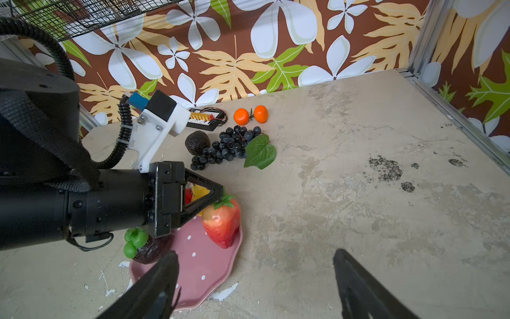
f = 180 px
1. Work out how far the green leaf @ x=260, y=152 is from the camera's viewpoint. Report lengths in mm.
Roughly 389 millimetres.
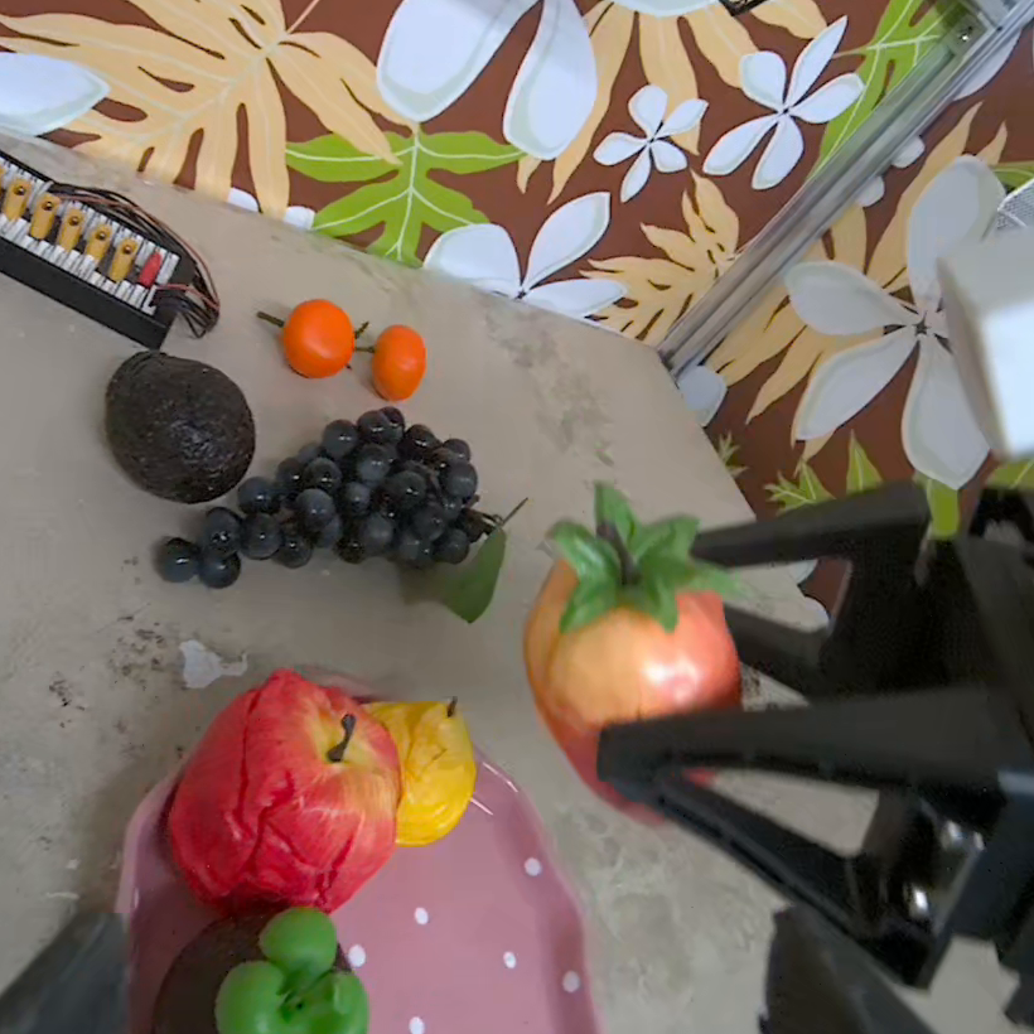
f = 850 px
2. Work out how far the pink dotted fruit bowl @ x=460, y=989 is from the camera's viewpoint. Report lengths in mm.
Roughly 322 millimetres.
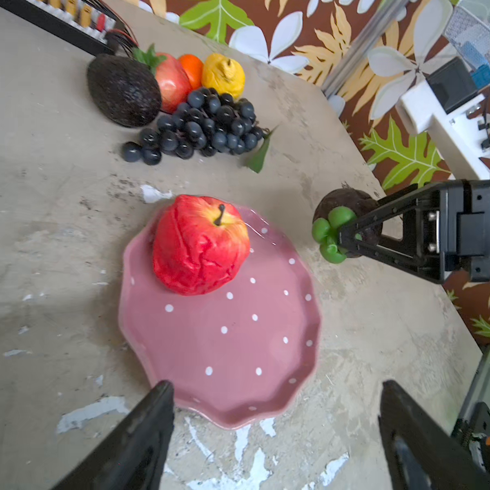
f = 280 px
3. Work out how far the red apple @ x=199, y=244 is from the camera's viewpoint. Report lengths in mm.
Roughly 188 millimetres.
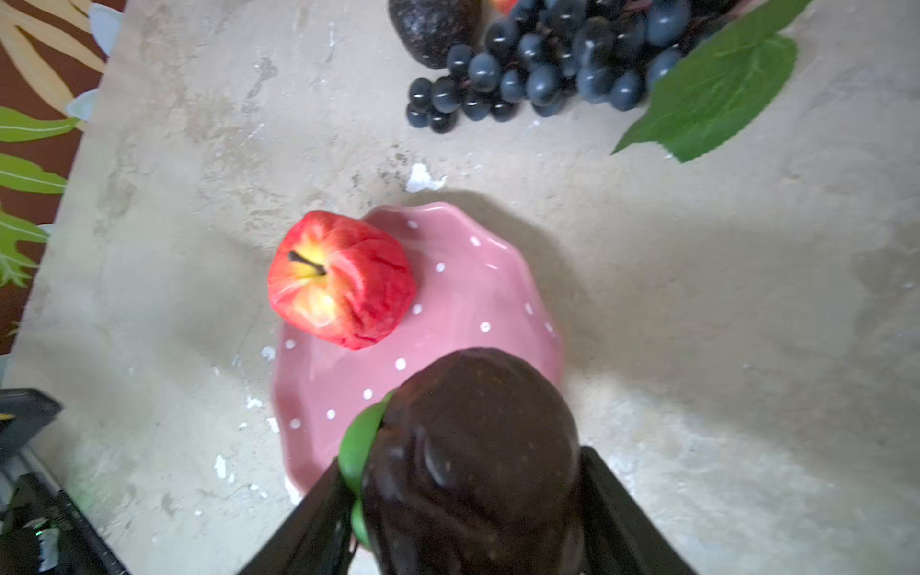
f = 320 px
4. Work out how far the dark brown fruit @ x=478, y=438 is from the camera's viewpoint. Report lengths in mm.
Roughly 72 millimetres.
